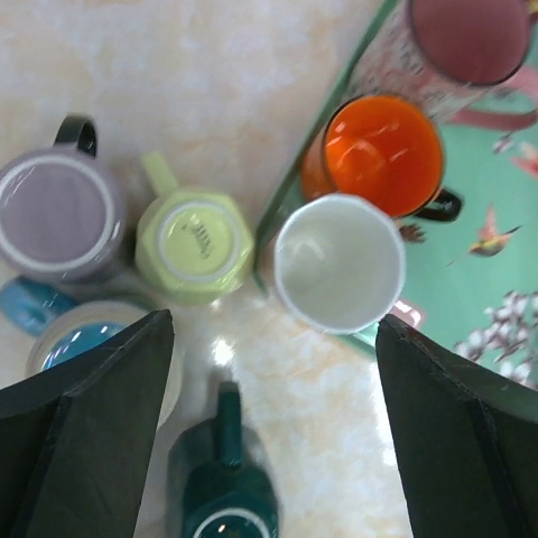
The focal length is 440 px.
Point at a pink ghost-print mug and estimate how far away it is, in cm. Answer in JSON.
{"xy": [438, 53], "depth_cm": 27.4}
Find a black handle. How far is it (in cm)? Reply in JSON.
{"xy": [444, 210], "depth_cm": 32.3}
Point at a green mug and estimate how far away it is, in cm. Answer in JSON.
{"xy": [220, 495], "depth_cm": 26.0}
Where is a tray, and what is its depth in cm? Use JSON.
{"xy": [506, 308], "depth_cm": 40.8}
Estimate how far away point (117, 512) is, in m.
0.100
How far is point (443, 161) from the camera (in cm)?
30.3
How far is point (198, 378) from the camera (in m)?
0.360
